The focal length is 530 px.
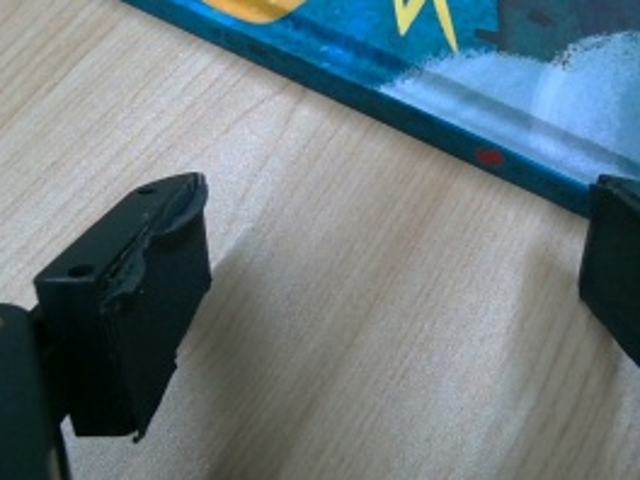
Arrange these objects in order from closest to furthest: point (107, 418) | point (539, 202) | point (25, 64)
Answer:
point (107, 418), point (539, 202), point (25, 64)

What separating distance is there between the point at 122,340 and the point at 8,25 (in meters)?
0.11

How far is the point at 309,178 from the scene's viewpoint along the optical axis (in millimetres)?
114

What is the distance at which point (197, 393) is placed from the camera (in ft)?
0.32

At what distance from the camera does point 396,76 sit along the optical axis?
11.6 cm

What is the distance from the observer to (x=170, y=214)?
0.08m

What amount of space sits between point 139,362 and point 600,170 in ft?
0.28

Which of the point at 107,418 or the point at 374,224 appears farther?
the point at 374,224

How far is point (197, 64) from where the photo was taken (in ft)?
0.42

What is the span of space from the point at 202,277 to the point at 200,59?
6.5cm

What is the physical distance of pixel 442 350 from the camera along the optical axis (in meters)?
0.10

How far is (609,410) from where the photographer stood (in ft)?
0.30

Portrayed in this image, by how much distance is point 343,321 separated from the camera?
0.10 metres

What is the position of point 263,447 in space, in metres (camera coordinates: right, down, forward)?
(-0.010, 0.036, 0.094)

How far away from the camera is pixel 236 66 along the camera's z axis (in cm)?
12.8

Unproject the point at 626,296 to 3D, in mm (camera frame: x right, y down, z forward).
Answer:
(46, 9, 75)

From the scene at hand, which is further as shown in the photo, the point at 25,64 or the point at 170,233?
the point at 25,64

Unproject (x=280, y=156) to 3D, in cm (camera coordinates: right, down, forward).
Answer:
(-0.9, -1.9, 11.7)

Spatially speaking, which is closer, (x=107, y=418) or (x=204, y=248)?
(x=107, y=418)

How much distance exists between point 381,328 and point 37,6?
12.0cm

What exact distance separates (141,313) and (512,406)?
6.6 cm

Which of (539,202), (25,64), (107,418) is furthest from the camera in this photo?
(25,64)

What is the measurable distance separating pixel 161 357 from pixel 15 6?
11.6cm
